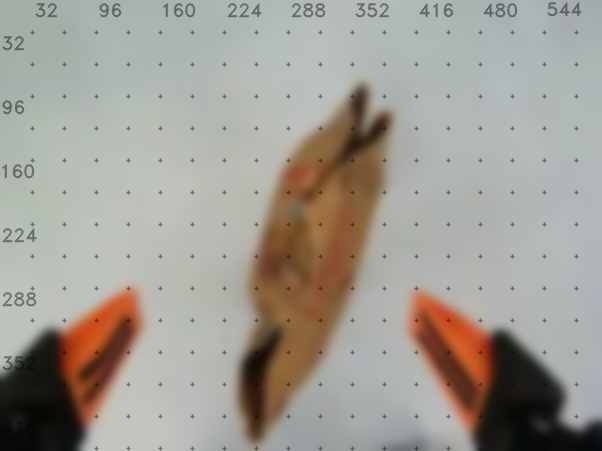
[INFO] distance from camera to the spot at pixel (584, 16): 26.8 inches
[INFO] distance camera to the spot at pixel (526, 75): 26.7 inches
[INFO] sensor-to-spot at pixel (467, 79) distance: 26.5 inches
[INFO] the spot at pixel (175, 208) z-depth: 26.0 inches
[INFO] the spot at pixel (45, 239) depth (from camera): 25.6 inches
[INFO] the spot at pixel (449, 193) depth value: 26.8 inches
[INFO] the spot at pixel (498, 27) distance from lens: 26.5 inches
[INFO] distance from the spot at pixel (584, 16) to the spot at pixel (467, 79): 10.3 inches
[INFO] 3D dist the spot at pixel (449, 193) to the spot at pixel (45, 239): 32.3 inches
